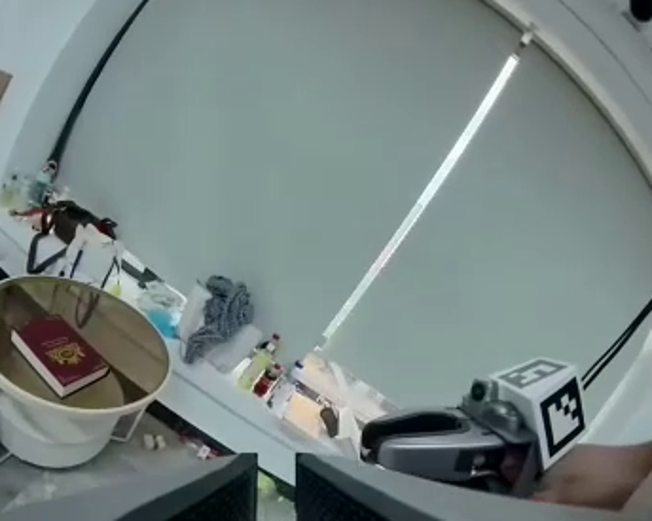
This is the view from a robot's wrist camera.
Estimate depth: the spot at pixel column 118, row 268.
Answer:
1054 millimeters
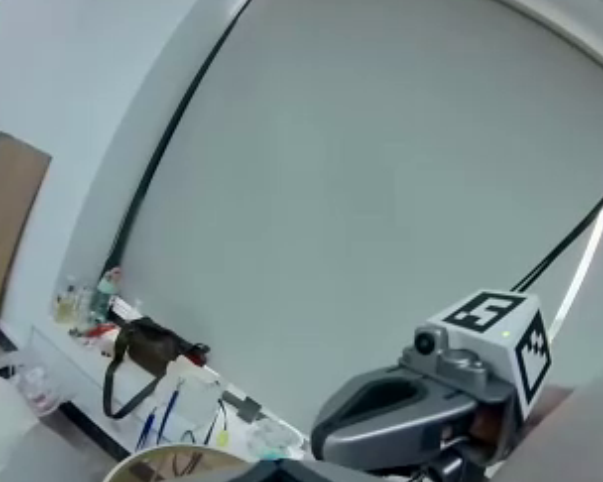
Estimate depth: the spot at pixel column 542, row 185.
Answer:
999 millimeters
